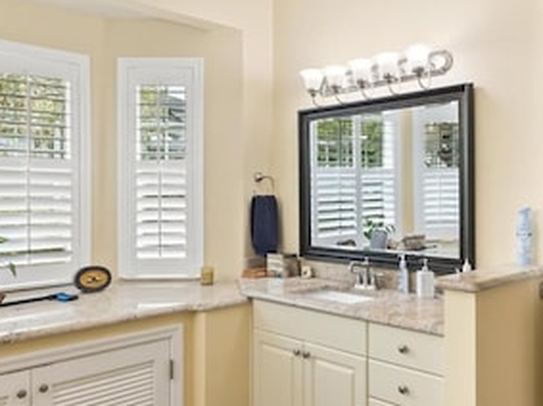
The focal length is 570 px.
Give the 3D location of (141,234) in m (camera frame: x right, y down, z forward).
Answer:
(-0.77, 0.19, 3.55)

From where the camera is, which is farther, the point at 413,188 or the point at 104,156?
the point at 104,156

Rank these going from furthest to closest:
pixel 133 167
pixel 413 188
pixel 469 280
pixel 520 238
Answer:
pixel 133 167 → pixel 413 188 → pixel 520 238 → pixel 469 280

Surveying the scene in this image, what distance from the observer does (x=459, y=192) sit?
2.65 meters

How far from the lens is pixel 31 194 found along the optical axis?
3.31m

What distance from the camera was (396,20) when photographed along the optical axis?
9.68ft

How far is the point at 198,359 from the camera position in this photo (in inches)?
114

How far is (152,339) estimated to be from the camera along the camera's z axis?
2.78 m

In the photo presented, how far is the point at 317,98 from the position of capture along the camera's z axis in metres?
3.34

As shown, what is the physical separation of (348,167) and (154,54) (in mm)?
1390

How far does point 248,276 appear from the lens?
347cm

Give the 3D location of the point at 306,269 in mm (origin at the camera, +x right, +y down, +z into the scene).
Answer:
(216, 391, 3398)

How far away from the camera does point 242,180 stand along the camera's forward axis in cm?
352

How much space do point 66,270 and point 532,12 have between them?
9.26 ft

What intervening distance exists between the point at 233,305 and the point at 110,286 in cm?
87

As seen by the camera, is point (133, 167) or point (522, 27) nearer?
point (522, 27)

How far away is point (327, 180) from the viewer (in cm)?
330

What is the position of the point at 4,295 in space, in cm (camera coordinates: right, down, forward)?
(-131, 46, 300)

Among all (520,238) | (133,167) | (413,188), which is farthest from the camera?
(133,167)

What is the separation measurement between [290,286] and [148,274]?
3.13ft

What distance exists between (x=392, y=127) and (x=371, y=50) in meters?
0.47

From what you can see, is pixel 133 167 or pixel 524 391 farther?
pixel 133 167

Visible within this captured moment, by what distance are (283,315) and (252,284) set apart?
17.2 inches
